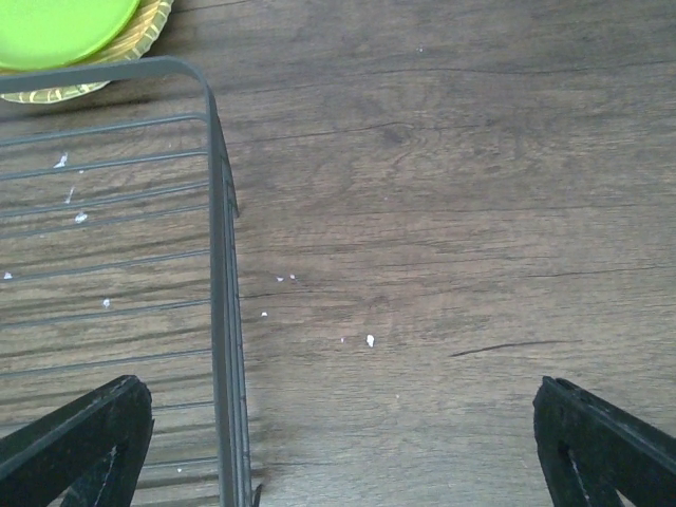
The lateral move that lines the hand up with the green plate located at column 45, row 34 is 0.221 metres to the left.
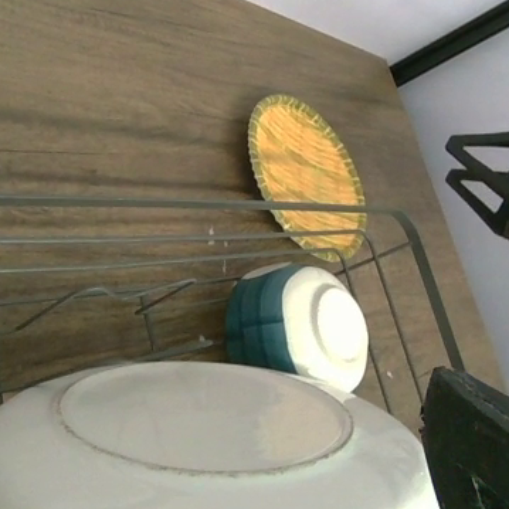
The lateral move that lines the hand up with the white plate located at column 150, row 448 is 0.014 metres to the left.
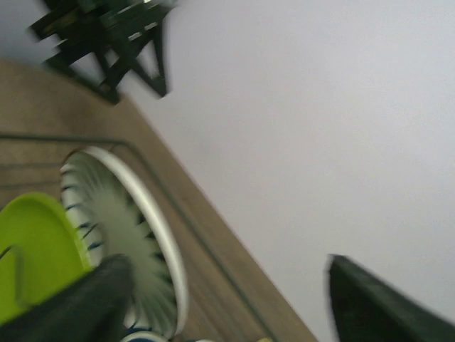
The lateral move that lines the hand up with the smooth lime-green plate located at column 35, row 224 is 0.158 metres to the left.
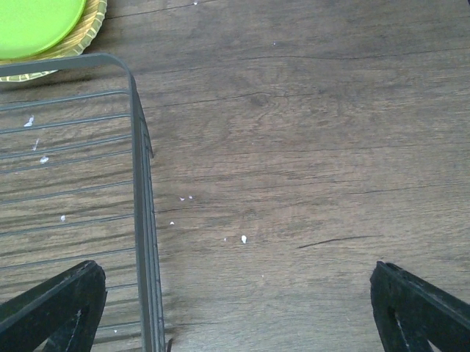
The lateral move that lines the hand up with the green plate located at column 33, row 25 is 0.223 metres to the left.
